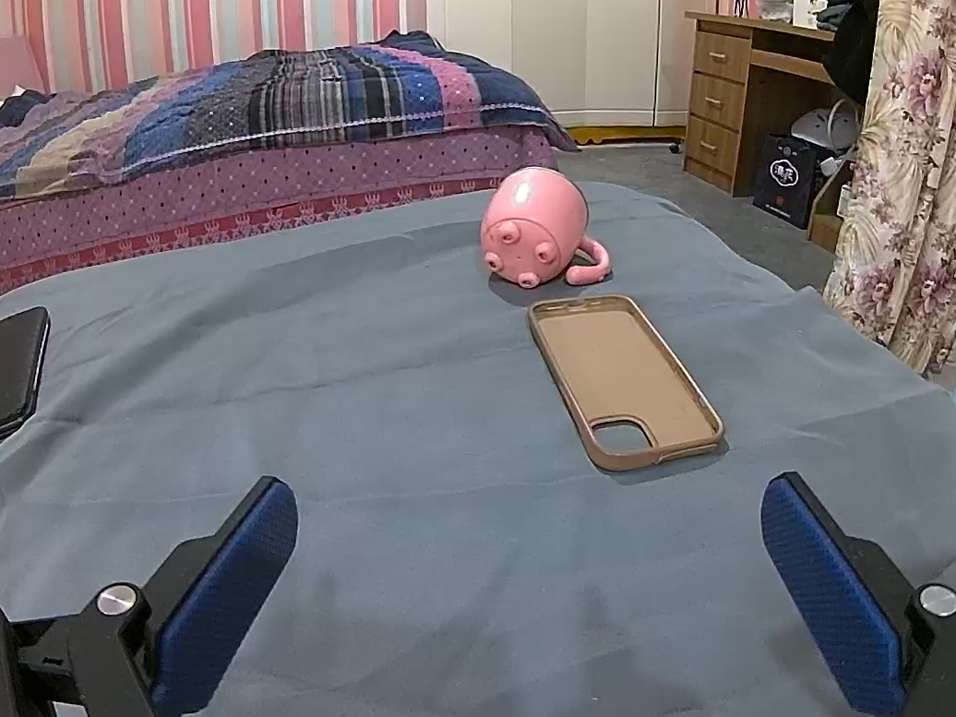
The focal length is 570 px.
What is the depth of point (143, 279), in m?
0.420
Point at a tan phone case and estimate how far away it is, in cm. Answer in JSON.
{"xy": [624, 396], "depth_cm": 31.7}
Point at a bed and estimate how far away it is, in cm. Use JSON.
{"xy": [204, 142], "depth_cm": 106.5}
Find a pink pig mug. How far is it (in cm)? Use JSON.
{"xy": [536, 230], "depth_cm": 40.4}
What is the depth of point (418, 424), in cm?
29.7
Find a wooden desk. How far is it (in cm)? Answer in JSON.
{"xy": [748, 96], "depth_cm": 199.7}
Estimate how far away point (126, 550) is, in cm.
20.6
